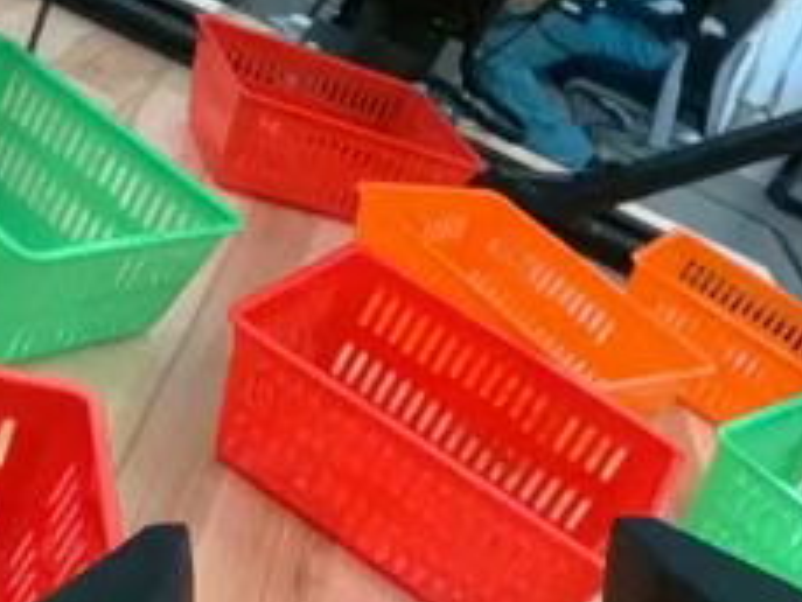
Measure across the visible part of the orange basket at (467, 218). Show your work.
True size ≈ 17.4 cm
Edges: (379, 186), (683, 385)
Size in the image = √((683 − 379)² + (385 − 186)²) = 363 px
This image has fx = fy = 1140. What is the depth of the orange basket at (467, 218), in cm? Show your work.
Distance from the camera = focal length × true size / size in the image = 1140 × 17.4 / 363 = 54.6 cm
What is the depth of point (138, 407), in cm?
40.5
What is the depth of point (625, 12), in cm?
258.2
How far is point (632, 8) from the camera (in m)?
2.572
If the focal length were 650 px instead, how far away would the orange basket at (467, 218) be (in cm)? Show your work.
Distance from the camera = focal length × true size / size in the image = 650 × 17.4 / 363 = 31.2 cm
